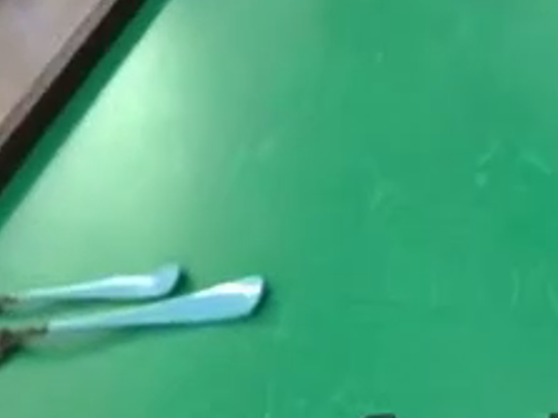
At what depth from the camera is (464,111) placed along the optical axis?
0.364 metres

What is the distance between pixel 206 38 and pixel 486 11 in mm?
186

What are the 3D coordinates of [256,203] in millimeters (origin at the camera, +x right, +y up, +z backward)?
(-9, 2, -391)

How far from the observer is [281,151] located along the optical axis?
0.409m

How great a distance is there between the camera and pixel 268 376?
0.314 m

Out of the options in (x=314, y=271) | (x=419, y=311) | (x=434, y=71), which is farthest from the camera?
(x=434, y=71)

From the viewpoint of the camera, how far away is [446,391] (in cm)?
26.9

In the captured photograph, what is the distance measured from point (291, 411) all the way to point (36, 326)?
0.167m

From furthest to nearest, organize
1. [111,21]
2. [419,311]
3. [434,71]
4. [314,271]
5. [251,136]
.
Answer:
1. [111,21]
2. [251,136]
3. [434,71]
4. [314,271]
5. [419,311]

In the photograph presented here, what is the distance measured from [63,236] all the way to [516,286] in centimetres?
25.9

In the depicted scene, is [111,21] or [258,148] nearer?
[258,148]

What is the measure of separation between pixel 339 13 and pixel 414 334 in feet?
0.773

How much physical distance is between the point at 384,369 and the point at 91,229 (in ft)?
0.691

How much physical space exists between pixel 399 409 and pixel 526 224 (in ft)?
0.288

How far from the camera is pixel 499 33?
0.390 meters

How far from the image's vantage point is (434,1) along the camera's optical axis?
433 millimetres

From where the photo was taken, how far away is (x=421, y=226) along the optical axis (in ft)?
1.076

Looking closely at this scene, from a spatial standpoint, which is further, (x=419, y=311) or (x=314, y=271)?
(x=314, y=271)

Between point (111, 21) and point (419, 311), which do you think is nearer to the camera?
point (419, 311)

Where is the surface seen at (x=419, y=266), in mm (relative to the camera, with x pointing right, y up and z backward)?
(55, -22, -314)

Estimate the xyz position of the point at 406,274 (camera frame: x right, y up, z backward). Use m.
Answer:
(0.050, -0.025, -0.315)

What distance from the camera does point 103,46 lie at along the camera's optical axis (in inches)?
22.61

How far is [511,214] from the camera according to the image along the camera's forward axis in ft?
1.015
